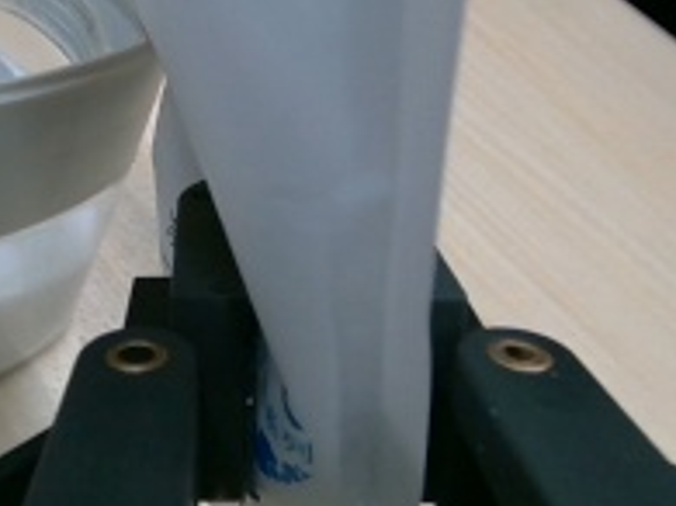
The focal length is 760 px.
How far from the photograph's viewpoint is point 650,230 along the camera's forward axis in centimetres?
35.7

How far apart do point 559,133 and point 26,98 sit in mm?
316

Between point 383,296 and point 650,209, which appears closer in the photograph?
point 383,296

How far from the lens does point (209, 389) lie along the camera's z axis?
3.11 inches

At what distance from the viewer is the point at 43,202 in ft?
0.410

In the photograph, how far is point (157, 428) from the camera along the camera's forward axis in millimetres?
63

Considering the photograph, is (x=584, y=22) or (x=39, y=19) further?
(x=584, y=22)

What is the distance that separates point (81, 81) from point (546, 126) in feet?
0.995

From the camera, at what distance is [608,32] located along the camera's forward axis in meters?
0.480

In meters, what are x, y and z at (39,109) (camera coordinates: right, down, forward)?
(-0.043, -0.021, 0.104)

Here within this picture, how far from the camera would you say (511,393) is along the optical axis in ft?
0.237

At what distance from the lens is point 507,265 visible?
0.296m

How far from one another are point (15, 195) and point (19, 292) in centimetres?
3.8

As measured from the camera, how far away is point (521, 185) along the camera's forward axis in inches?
13.13

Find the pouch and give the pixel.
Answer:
(303, 36)

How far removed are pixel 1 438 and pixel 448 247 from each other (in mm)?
171

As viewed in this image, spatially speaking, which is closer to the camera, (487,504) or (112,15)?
(487,504)

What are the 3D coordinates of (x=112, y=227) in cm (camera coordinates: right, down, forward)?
(-6.8, -0.8, 22.0)
